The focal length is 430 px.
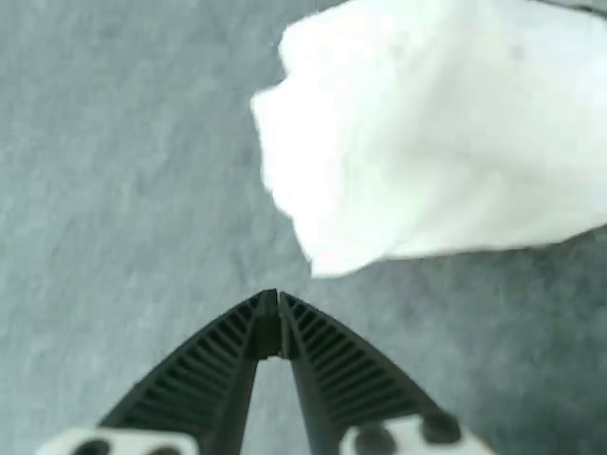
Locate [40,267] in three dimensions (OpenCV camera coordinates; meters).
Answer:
(-0.172, 0.026, 0.283)

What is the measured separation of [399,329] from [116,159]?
0.663 feet

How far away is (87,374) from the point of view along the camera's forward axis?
27.4cm

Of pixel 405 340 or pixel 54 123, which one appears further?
pixel 54 123

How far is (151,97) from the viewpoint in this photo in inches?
10.61

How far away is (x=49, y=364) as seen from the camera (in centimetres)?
28.0

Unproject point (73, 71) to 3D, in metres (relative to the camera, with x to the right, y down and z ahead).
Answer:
(-0.149, -0.103, 0.281)

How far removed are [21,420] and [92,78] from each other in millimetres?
231

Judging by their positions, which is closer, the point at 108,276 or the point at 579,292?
the point at 579,292

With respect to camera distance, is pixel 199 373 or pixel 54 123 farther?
pixel 54 123

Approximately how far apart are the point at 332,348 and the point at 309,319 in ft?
0.050

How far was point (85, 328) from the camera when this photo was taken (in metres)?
0.275

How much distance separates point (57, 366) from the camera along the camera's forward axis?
27.9 centimetres

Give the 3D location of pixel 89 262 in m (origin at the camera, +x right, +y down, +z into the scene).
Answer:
(-0.136, 0.021, 0.276)

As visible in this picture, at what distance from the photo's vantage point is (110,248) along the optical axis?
27.3 centimetres

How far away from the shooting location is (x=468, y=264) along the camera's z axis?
0.752 ft

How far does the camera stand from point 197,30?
0.866ft

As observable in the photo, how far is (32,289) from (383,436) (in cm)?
28.4

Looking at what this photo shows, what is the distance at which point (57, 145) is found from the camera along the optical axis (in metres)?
0.282

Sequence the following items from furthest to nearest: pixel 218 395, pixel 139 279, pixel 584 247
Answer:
pixel 139 279, pixel 584 247, pixel 218 395

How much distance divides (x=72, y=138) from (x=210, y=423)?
0.843ft

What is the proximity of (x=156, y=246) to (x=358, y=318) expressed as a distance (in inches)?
5.16

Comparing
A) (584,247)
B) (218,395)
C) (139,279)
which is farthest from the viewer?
(139,279)
